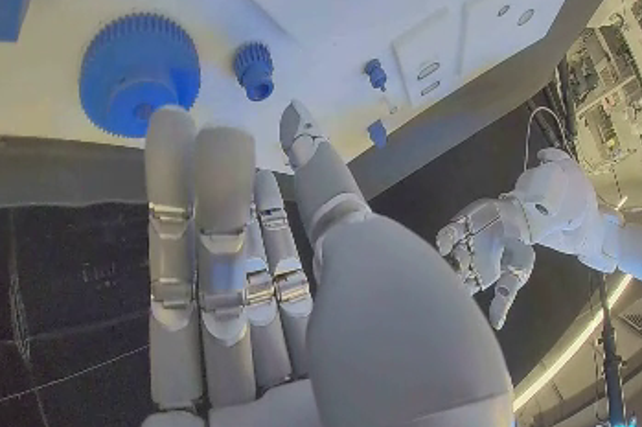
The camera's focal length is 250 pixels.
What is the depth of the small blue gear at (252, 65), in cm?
11.4
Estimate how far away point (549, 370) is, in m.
1.762
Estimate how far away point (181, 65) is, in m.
0.090
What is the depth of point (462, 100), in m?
0.347
